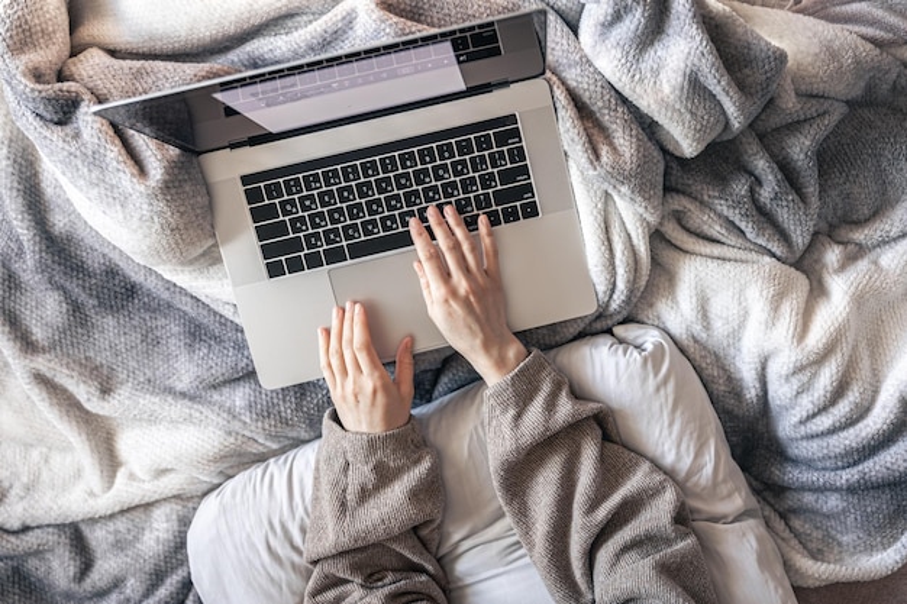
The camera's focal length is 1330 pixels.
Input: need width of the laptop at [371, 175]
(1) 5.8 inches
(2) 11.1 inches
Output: 2
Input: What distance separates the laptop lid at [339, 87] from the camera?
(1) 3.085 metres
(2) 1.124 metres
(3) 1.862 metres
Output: 2
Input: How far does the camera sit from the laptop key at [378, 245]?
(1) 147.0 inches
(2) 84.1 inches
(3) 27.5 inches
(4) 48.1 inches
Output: 4
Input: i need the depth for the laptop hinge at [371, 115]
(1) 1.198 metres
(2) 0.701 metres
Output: 1
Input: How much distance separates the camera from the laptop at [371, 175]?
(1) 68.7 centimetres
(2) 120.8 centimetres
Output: 2
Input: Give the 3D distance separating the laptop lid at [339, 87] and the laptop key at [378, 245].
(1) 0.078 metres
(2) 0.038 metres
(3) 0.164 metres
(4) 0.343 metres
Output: 3
